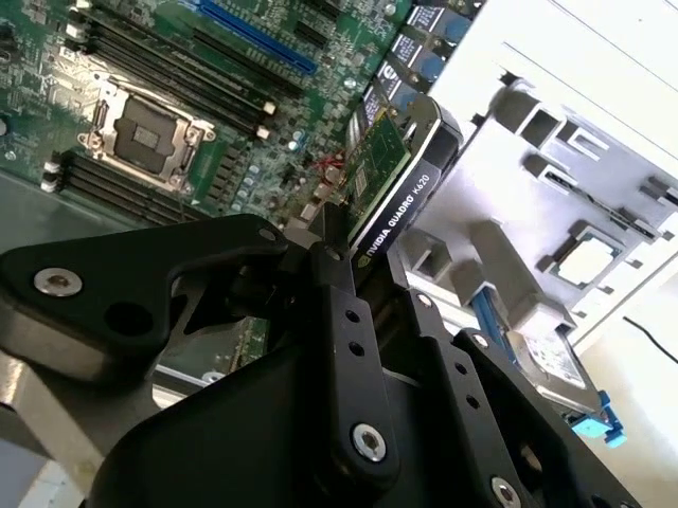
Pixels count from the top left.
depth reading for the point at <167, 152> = 0.356 meters
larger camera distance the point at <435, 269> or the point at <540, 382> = The point at <435, 269>
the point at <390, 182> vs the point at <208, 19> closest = The point at <390, 182>
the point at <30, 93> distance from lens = 0.334 meters
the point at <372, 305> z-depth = 0.127 meters
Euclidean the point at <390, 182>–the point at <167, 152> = 0.289 meters
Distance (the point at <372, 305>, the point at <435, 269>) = 0.288 meters
